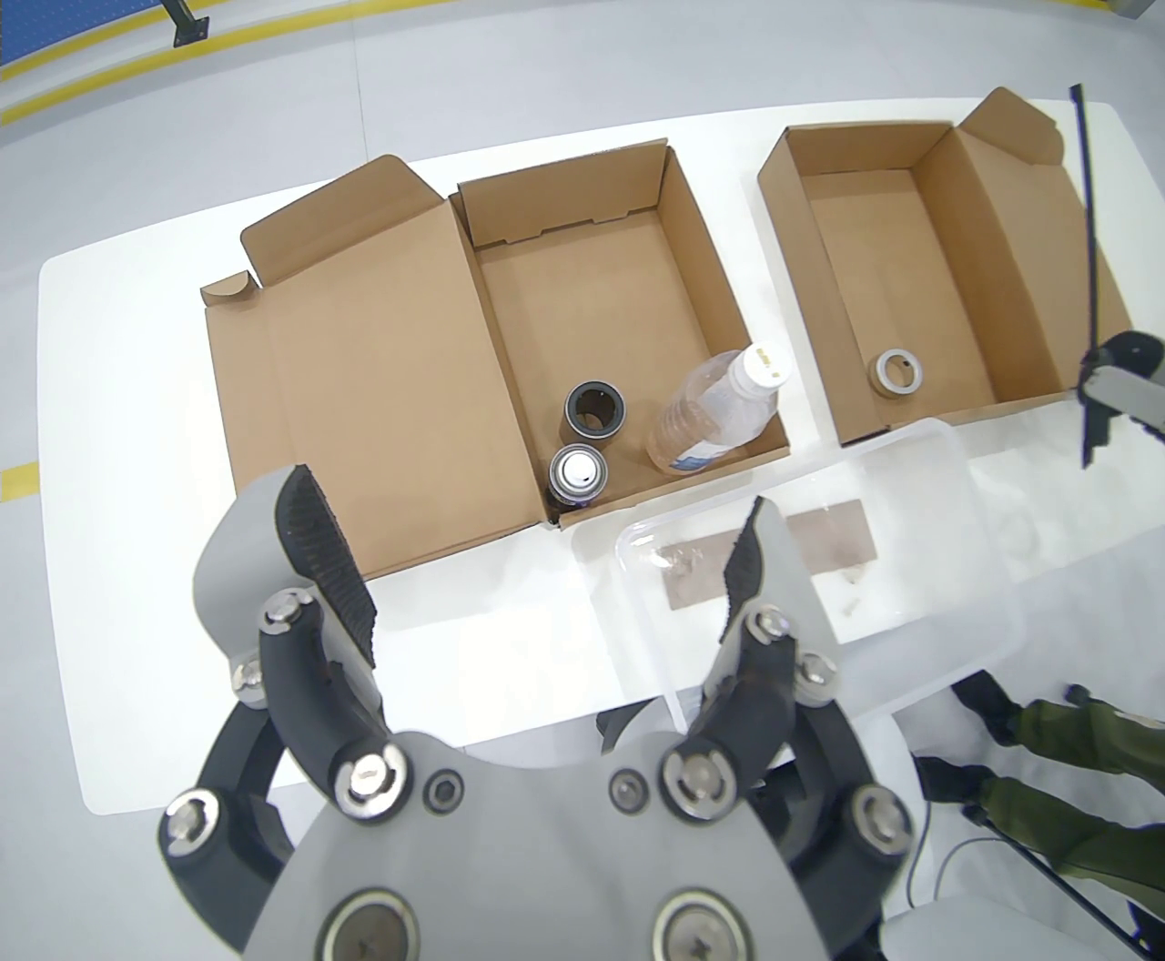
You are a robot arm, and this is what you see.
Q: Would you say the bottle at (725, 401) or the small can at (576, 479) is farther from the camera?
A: the small can
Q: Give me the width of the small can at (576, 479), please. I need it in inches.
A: 1.7 in
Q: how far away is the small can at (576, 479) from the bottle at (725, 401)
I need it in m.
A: 0.114 m
